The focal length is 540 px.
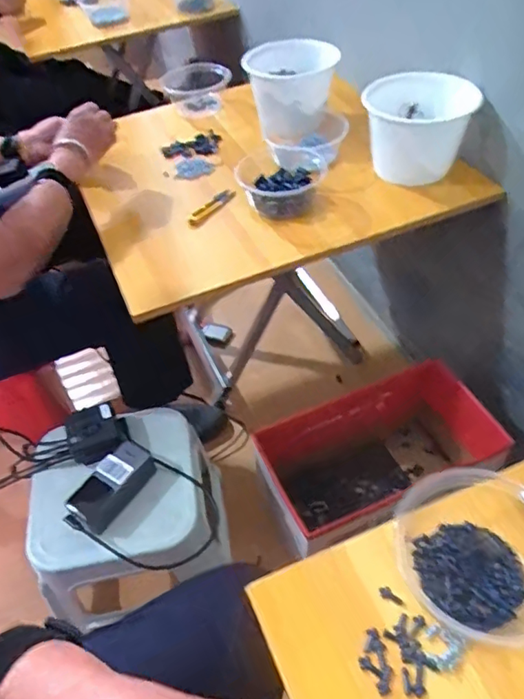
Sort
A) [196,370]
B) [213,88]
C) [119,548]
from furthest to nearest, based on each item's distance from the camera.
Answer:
[196,370] > [213,88] > [119,548]

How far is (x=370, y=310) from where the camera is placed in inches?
49.47

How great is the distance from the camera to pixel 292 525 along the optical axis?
884mm

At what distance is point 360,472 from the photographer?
106.2 cm

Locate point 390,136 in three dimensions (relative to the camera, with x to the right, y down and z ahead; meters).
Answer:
(0.198, -0.327, 0.845)

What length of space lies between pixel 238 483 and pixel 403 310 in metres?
0.538

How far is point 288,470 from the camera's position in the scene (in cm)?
104.4

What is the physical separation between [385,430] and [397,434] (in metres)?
0.024

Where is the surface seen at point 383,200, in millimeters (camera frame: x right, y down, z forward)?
(196, -240, 883)

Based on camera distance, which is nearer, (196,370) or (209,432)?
(209,432)

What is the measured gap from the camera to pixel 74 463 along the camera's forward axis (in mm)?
862

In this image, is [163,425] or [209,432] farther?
[209,432]

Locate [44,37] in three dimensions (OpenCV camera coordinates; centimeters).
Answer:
(-71.9, -102.9, 179.3)

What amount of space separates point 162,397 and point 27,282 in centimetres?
34.4

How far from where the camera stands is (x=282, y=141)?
38.43 inches

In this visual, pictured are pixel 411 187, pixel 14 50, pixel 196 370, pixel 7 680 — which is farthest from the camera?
pixel 14 50

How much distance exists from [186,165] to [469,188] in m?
0.509

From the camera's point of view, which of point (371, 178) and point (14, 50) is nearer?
point (371, 178)

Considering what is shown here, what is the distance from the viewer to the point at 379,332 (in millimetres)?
1268

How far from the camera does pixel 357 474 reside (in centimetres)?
106.4

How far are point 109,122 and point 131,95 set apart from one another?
116.7 cm

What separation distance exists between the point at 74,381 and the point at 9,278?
57.1 centimetres

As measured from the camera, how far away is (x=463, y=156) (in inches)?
35.64
